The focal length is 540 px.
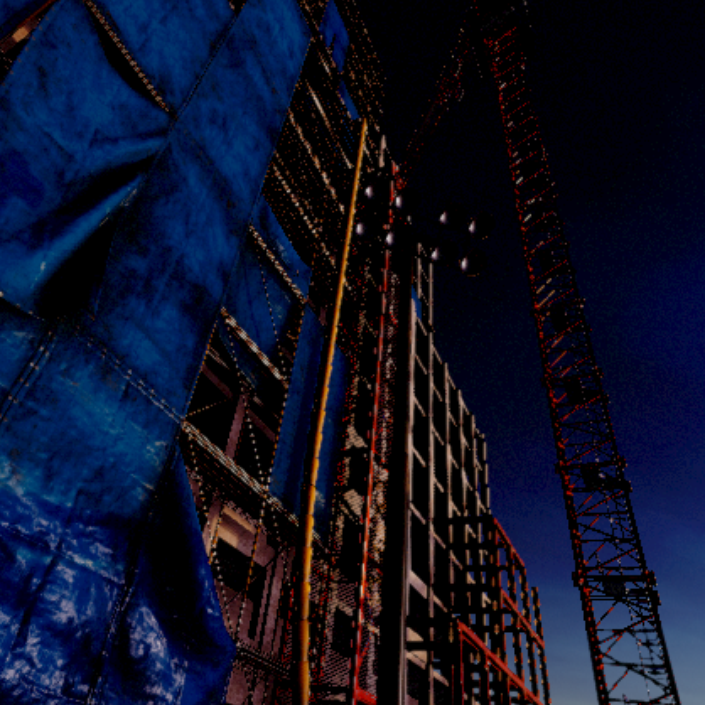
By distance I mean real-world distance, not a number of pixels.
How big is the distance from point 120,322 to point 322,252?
1291 cm

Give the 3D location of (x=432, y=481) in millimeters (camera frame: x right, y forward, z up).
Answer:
(5129, 36894, -8624)

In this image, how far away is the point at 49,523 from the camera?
9.17m

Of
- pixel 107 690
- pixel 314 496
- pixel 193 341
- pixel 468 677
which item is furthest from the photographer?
pixel 468 677

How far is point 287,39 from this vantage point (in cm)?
2490

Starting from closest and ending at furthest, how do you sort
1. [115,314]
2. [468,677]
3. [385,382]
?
[115,314]
[385,382]
[468,677]

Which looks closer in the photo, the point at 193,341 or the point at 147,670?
the point at 147,670

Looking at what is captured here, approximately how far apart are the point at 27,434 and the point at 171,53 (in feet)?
41.1

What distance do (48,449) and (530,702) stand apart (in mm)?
35010

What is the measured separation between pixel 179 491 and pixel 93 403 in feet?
9.46

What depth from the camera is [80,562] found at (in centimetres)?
958

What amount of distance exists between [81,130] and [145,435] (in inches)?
275

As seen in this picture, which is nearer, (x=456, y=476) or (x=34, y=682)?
(x=34, y=682)

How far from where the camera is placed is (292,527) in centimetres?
1757

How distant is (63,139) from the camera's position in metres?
10.9

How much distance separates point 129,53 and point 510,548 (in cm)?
3408

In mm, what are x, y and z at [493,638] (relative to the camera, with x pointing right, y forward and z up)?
(10760, 43822, -22441)

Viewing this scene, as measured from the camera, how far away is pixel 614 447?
25.7 m

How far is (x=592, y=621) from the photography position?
23909 mm

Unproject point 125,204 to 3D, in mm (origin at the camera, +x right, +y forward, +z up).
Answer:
(-5483, 12427, 3547)

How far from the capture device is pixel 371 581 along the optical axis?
18.5m

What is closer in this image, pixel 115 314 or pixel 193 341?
pixel 115 314

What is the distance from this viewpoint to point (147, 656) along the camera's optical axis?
1041cm
